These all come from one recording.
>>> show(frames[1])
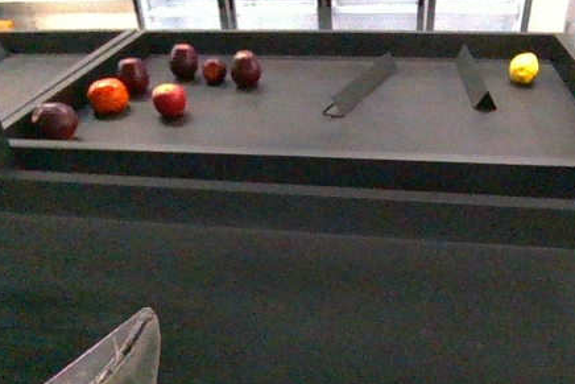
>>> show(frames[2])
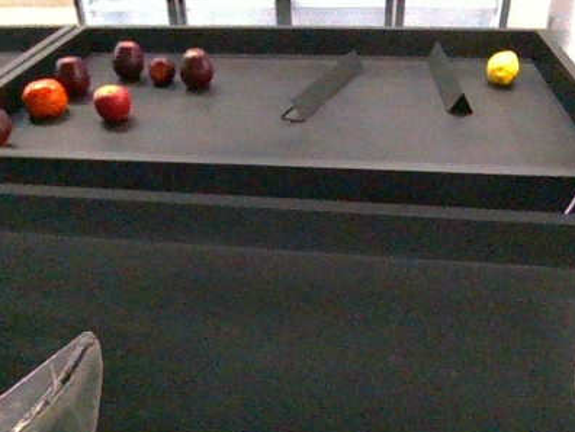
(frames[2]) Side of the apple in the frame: left.
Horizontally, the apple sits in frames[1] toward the left.
